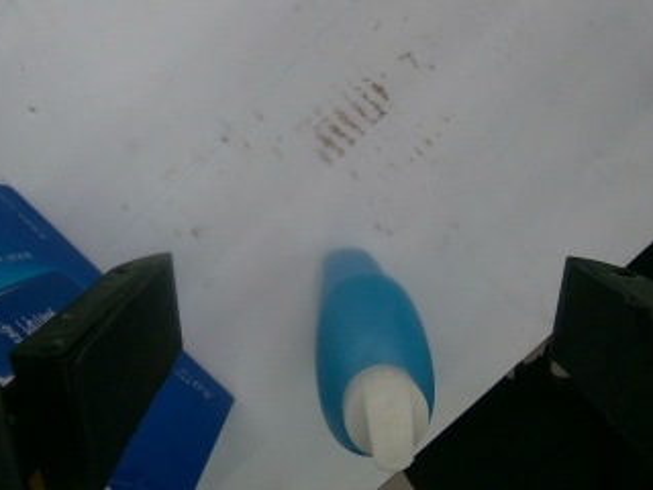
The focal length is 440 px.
the surface at x=464, y=325 distance to camera (m): 0.362
depth separation the surface at x=400, y=409 to the surface at x=494, y=370 (m): 0.206
depth of the surface at x=184, y=431 (m): 0.273
